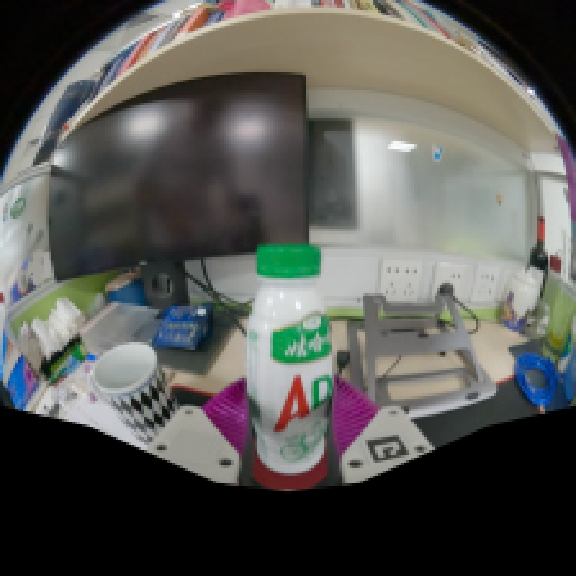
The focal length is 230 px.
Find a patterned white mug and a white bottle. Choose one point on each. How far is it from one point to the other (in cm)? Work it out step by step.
Patterned white mug: at (129, 376), depth ≈ 19.2 cm
White bottle: at (289, 363), depth ≈ 10.0 cm
Difference in the image plane ≈ 19.4 cm
Depth difference = 19.2 - 10.0 = 9.2 cm
Straight-line distance = √(difference in the image plane² + depth difference²) = √(19.4² + 9.2²) = 21.5 cm
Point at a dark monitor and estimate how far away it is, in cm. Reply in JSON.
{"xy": [217, 165], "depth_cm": 29.1}
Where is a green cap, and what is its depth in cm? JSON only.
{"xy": [273, 261], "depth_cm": 10.2}
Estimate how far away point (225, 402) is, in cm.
10.3
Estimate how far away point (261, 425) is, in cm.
11.2
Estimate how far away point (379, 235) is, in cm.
40.4
